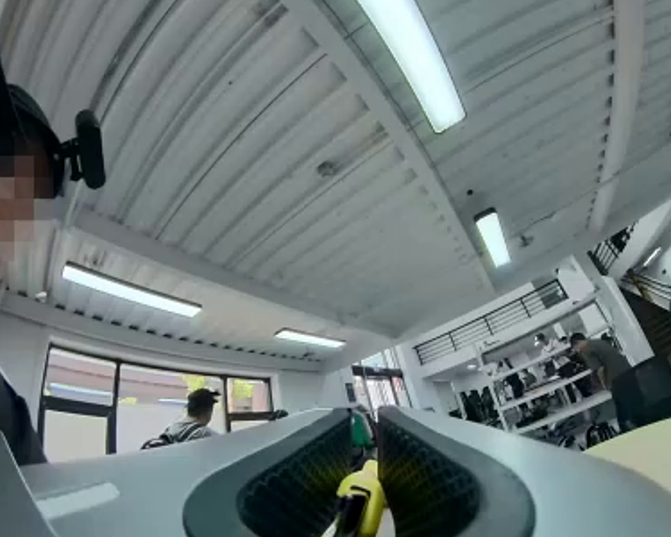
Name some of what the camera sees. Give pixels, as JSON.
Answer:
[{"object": "yellow knife", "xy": [358, 512]}]

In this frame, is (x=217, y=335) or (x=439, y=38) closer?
(x=439, y=38)

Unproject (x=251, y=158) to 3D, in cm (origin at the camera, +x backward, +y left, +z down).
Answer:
(-163.3, 53.9, -69.5)

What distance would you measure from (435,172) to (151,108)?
1.947 meters

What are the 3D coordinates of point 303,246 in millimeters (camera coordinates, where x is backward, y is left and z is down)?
(-2425, 291, -202)

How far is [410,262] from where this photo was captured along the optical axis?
3017 millimetres

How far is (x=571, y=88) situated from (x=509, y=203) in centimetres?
126.0

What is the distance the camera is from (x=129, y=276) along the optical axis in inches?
89.09

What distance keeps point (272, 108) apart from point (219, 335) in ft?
10.397

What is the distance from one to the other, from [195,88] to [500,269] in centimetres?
418.8

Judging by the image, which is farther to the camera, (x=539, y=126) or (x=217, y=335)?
(x=217, y=335)

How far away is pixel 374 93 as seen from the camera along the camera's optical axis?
1.250 m

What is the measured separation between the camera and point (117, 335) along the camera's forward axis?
115.17 inches

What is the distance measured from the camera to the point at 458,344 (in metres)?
5.490

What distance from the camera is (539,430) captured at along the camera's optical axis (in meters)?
2.929

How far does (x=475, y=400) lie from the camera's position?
5.086 m

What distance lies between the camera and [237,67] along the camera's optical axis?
117.5cm

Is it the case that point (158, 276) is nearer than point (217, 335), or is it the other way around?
point (158, 276)
